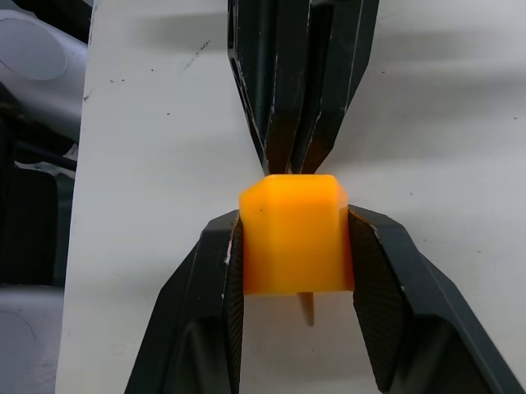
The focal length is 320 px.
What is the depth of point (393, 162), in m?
0.110
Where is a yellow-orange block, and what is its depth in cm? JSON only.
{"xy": [295, 232], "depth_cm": 8.0}
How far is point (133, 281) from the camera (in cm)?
10.0
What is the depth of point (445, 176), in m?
0.109
